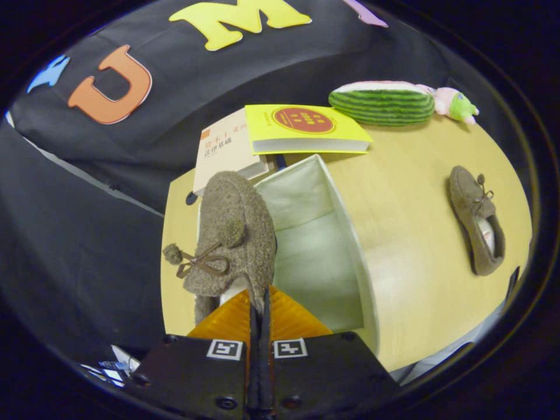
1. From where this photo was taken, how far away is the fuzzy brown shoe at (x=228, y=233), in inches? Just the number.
5.3
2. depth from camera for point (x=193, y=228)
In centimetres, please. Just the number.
48.2
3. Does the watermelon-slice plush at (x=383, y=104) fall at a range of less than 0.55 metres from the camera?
Yes
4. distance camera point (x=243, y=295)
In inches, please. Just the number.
4.8
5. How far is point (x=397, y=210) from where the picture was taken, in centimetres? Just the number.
30.7
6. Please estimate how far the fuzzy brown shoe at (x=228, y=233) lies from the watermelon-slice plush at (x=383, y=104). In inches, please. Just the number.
17.5
